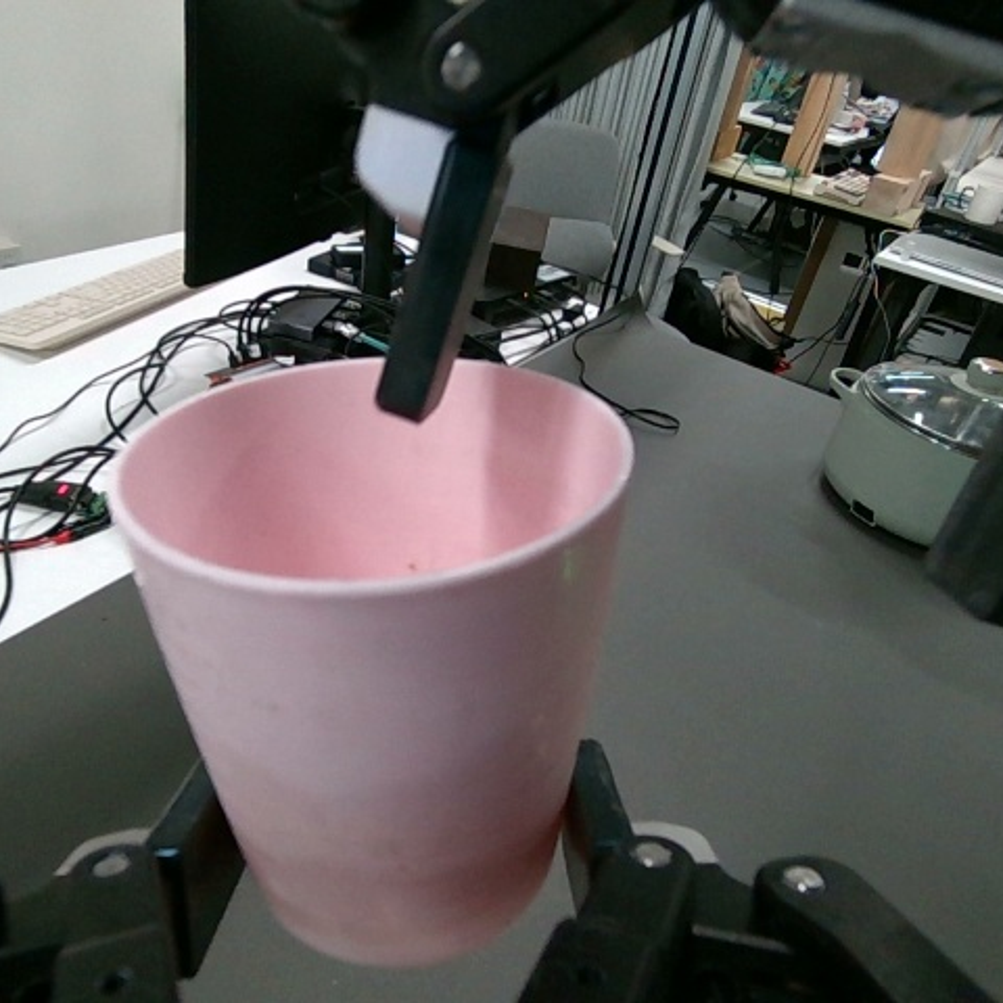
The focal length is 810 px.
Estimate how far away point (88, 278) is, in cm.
121.3
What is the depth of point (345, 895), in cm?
11.7
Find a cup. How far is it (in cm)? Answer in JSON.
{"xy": [375, 590], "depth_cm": 8.3}
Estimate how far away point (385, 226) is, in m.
1.043
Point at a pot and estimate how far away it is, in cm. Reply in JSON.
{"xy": [914, 429], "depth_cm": 86.7}
